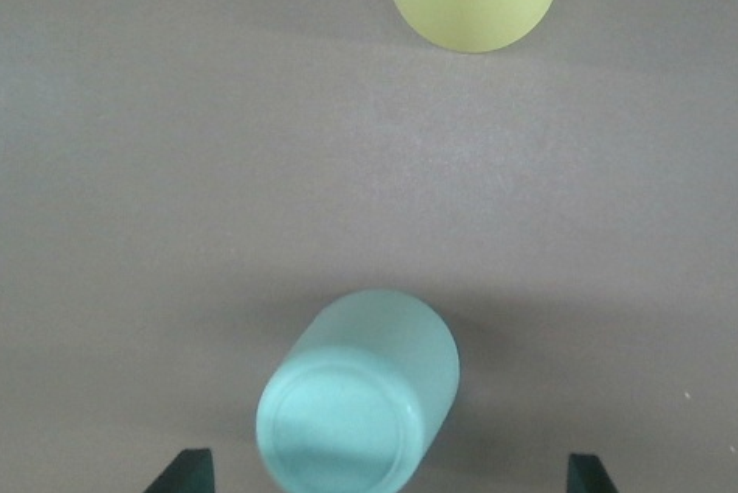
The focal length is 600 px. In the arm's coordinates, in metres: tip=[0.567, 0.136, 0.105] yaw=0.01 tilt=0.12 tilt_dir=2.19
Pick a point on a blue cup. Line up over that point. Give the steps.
Blue cup: pixel (355, 406)
Spot straight below the gripper: (407, 433)
Error right in the picture ≈ -0.017 m
Error up in the picture ≈ 0.009 m
Picture right, in the arm's axes = (cos(yaw), sin(yaw)) = (cos(0.01), sin(0.01)) = (1.000, 0.010)
Picture up, in the arm's axes = (-sin(yaw), cos(yaw)) = (-0.010, 1.000)
Move = error right * picture right + error up * picture up = -0.017 * (1.000, 0.010) + 0.009 * (-0.010, 1.000) = (-0.017, 0.009) m
New position = tip + move = (0.567, 0.136) + (-0.017, 0.009) = (0.550, 0.145) m
Distance to move = sqrt((-0.017)^2 + 0.009^2) = 0.019 m
Already lined up (within 0.02 m)? 0.019 < 0.02, so yes
